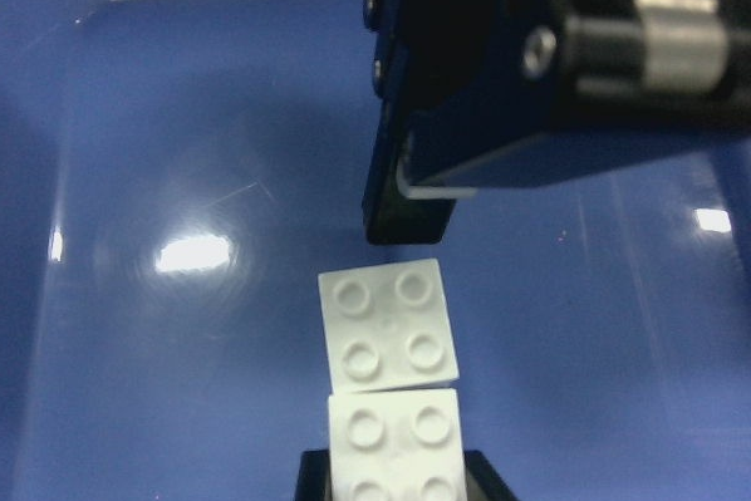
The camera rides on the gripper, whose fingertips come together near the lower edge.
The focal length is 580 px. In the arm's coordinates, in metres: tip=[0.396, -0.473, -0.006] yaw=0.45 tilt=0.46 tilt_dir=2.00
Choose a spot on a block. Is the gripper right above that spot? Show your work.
Block: at (397, 474)
Where the gripper would land: (394, 486)
Error right in the image ≈ -0.001 m
Error up in the image ≈ 0.003 m
Image right, in the arm's axes = (cos(yaw), sin(yaw)) = (cos(0.45), sin(0.45)) = (0.900, 0.435)
Image up, in the arm's axes = (-sin(yaw), cos(yaw)) = (-0.435, 0.900)
Move = error right × image right + error up × image up = -0.001 × (0.900, 0.435) + 0.003 × (-0.435, 0.900) = (-0.002, 0.002) m
New position = tip + move = (0.396, -0.473) + (-0.002, 0.002) = (0.394, -0.471) m
Distance to move = √((-0.002)² + 0.002²) = 0.003 m
Lined up (within 0.02 m)? 0.003 < 0.02, so yes
